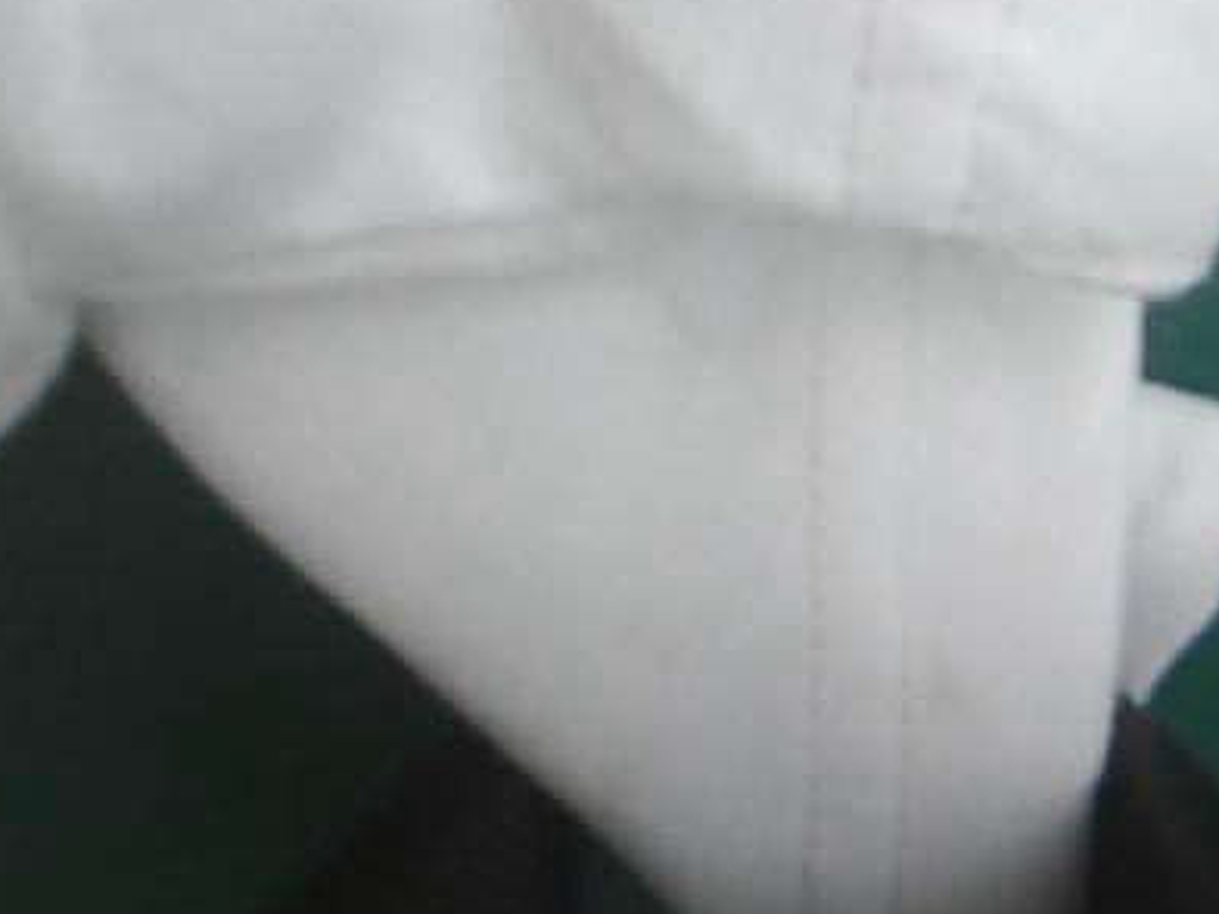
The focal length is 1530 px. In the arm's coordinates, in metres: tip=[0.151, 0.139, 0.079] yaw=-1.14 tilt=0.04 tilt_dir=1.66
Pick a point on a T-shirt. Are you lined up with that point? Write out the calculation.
T-shirt: pixel (803, 604)
Where the gripper would land: (815, 807)
Gap right in the picture ~ 0.000 m
Gap up in the picture ~ 0.026 m
Picture right, in the arm's axes = (cos(yaw), sin(yaw)) = (cos(-1.14), sin(-1.14)) = (0.418, -0.909)
Picture up, in the arm's axes = (-sin(yaw), cos(yaw)) = (0.909, 0.418)
Move = gap right * picture right + gap up * picture up = 0.000 * (0.418, -0.909) + 0.026 * (0.909, 0.418) = (0.024, 0.011) m
Target = tip + move = (0.151, 0.139) + (0.024, 0.011) = (0.175, 0.150) m
Length of the move = sqrt(0.024**2 + 0.011**2) = 0.026 m
Lined up (within 0.02 m)? 0.026 >= 0.02, so no
